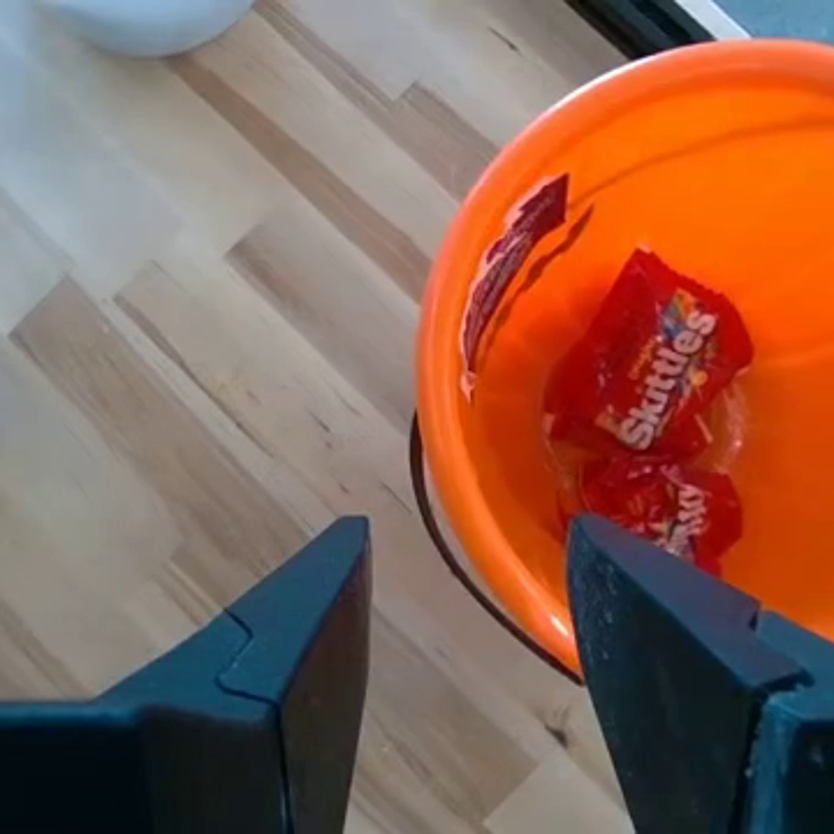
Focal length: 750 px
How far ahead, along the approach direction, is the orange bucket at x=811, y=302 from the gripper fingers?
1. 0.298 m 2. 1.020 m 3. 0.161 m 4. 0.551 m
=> 3
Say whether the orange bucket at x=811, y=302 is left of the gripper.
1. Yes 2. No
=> 2
